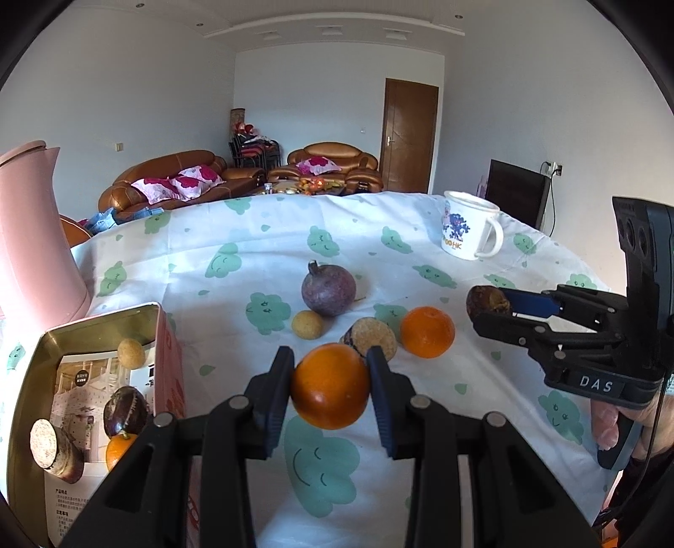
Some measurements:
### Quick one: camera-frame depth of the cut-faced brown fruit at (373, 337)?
roughly 177 mm

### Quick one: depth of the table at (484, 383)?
roughly 179 mm

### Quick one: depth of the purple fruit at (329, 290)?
roughly 228 mm

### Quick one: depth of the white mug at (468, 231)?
roughly 356 mm

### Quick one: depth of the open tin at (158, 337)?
roughly 146 mm

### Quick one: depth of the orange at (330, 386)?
roughly 95 mm

